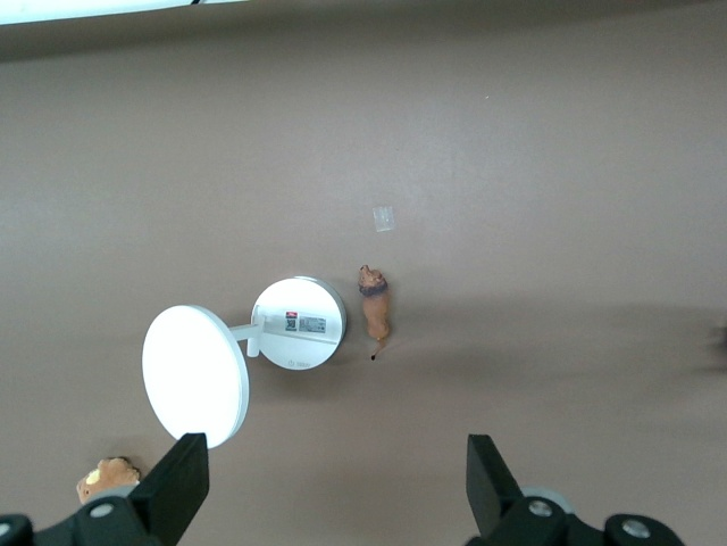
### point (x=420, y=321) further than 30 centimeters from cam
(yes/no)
Yes

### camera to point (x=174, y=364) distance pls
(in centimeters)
36.4 centimeters.

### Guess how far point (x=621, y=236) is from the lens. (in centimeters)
Approximately 53.9 centimeters.

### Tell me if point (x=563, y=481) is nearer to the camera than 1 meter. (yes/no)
Yes

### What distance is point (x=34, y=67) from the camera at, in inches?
Roughly 23.2 inches.

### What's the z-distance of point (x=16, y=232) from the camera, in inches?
It's roughly 24.3 inches from the lens.

